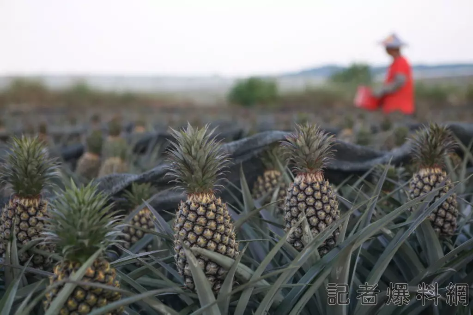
### Who's farther from the camera here, pixel (348, 180) or the pineapple located at (200, 203)?
Pixel (348, 180)

### Depth estimate for the pineapple crown located at (81, 222), please. [metres]
About 1.25 meters

### Tell me the distance from the viewpoint to pixel (184, 156). [metres]
About 1.34 meters

### I'd like the distance from the camera to pixel (307, 184). [metres]
About 1.42 meters

### What distance is pixel (83, 244) from the camera at? [metres]
About 1.25 meters

